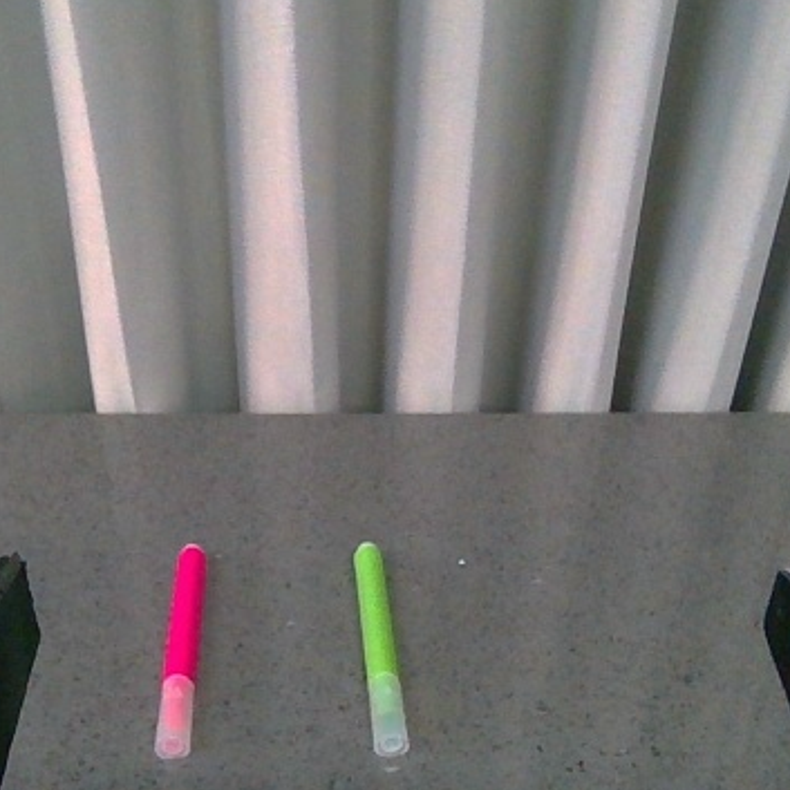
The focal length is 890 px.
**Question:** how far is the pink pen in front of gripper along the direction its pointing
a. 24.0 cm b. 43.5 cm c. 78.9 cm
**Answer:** a.

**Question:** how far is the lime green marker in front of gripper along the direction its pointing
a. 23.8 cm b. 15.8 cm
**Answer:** a.

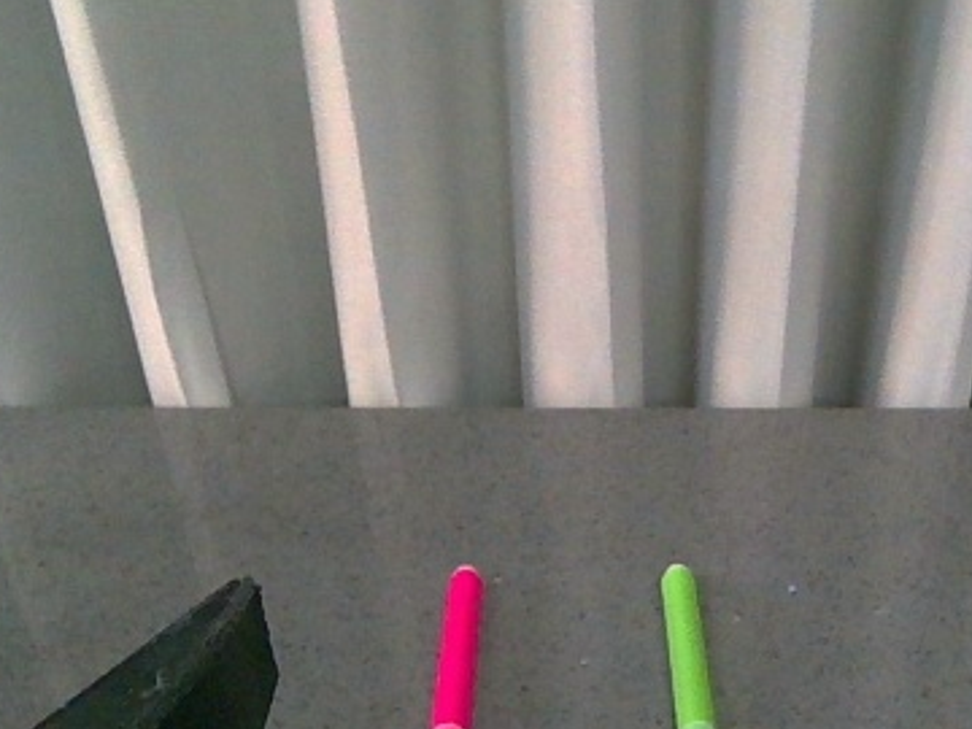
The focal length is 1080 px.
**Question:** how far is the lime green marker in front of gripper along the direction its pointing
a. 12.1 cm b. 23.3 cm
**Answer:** b.

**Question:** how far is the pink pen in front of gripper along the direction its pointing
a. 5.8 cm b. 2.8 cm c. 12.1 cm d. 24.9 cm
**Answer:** d.

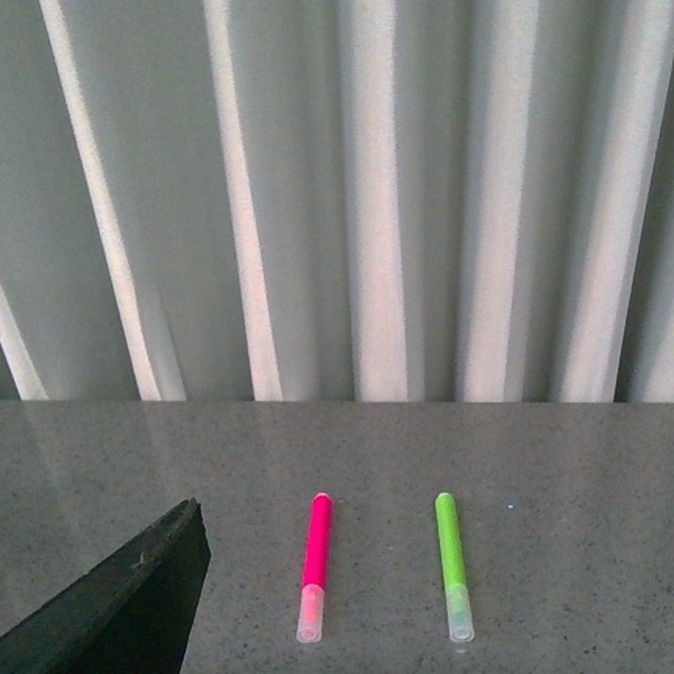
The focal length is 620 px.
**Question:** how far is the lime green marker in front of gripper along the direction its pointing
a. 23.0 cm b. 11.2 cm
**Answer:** a.

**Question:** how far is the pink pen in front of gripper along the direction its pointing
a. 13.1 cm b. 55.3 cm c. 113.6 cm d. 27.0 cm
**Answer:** d.

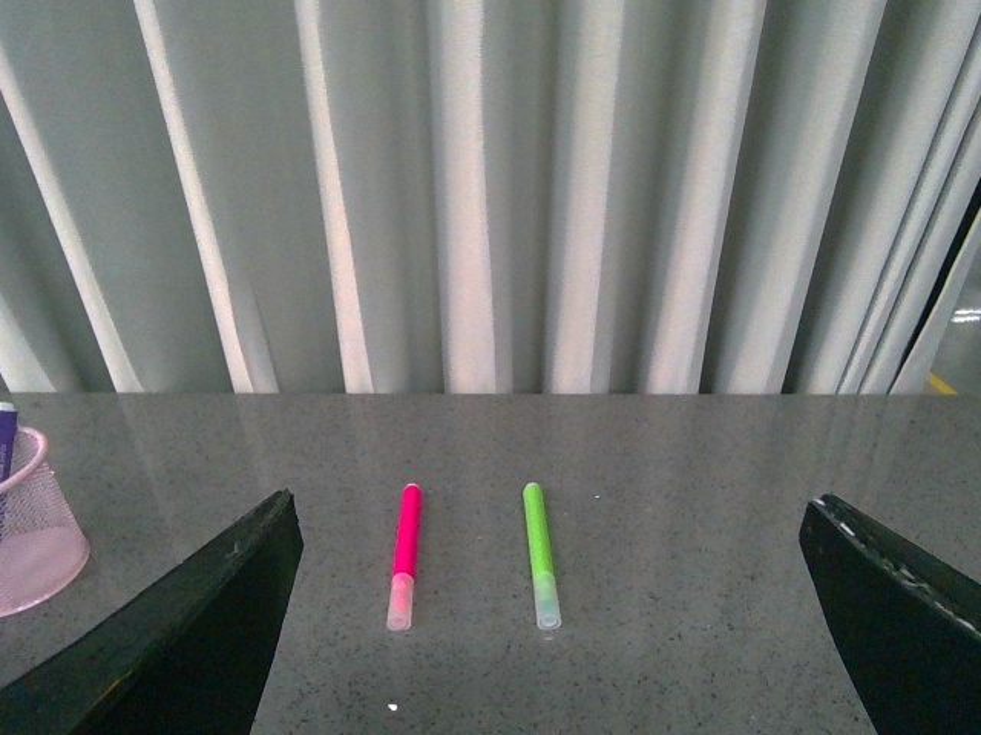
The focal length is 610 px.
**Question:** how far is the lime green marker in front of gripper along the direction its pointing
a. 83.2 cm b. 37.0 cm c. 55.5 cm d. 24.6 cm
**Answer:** d.

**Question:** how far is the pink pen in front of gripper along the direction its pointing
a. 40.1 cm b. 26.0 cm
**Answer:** b.

